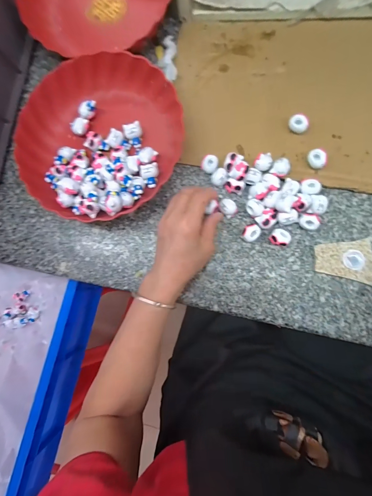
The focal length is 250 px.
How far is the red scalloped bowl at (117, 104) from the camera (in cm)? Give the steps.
Endpoints: (13, 137), (183, 137)
Actual size ≈ 25.2 cm
Size in pixels = 183 - 13 = 170 px
Distance from the camera = focal length * actual size / size in pixels = 250 * 25.2 / 170 = 37.1 cm
